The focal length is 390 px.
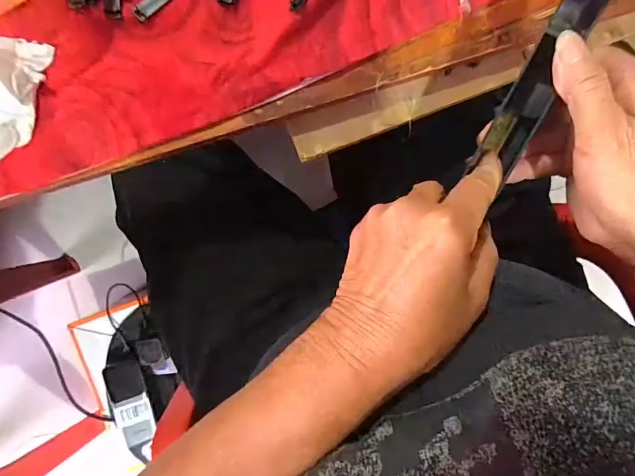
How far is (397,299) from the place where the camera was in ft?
0.627

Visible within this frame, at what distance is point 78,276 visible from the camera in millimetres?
785

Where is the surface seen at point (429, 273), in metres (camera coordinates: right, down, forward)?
(0.054, 0.017, 0.186)

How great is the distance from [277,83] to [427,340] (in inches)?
7.97

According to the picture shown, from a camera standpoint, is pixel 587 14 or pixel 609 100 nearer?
pixel 609 100

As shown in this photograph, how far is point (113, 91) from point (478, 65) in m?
0.270

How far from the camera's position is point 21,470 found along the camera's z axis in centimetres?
59.8

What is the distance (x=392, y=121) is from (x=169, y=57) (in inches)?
6.60

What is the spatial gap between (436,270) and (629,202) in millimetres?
107

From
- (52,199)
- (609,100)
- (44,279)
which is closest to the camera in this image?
(609,100)

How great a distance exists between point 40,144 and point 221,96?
124 mm

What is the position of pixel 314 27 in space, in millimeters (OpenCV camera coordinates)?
(-2, -149, 276)

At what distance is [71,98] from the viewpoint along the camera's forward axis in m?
0.279

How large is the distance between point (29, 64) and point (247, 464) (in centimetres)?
27.7

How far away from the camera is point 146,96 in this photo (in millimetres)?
280

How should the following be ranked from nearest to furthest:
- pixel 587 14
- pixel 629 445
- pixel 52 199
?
pixel 629 445 → pixel 587 14 → pixel 52 199

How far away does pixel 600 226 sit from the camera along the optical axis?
8.33 inches

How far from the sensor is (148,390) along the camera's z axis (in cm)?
62.9

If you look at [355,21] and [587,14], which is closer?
[587,14]

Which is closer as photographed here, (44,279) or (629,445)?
(629,445)

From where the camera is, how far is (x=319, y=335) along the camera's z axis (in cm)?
20.8

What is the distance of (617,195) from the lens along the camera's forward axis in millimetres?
192

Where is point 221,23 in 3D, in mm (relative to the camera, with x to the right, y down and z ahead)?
(-66, -150, 278)
